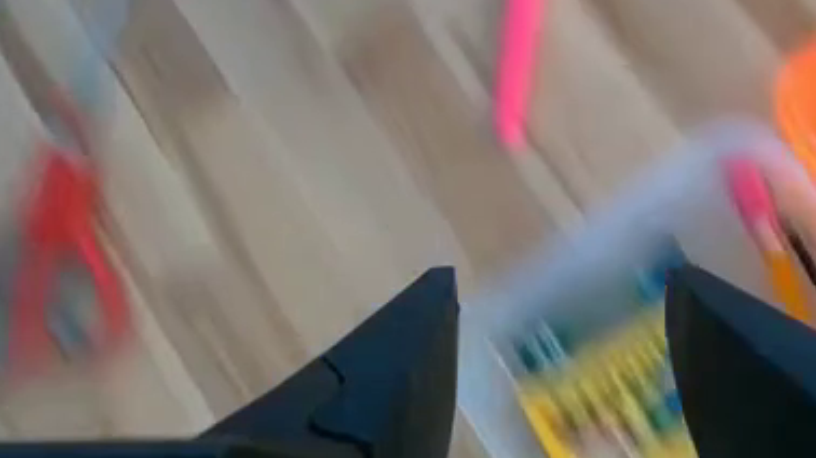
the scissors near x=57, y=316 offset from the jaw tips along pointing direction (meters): 0.173
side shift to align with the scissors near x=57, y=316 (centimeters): 21.2 left
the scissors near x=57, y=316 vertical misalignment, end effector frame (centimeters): 11.2 down
